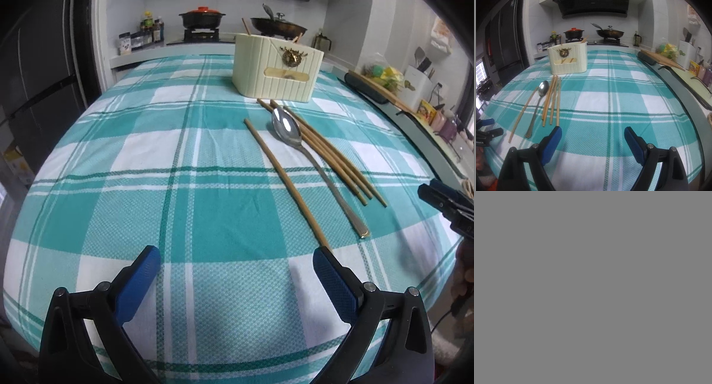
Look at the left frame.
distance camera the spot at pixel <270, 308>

10.5 centimeters.

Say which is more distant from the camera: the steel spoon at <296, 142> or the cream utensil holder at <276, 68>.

I think the cream utensil holder.

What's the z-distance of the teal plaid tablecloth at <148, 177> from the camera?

16.8 centimeters, roughly.

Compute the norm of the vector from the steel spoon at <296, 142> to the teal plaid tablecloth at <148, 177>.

They're about 17.9 centimeters apart.

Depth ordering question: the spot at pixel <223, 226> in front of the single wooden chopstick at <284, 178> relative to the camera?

yes

